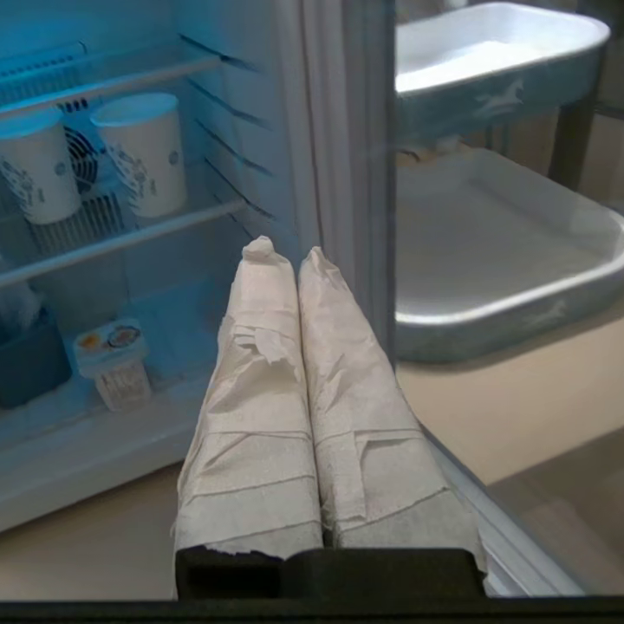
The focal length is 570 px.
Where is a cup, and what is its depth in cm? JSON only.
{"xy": [136, 122], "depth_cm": 43.6}
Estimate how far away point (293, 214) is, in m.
0.415
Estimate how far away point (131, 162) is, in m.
0.452
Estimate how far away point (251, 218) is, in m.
0.487
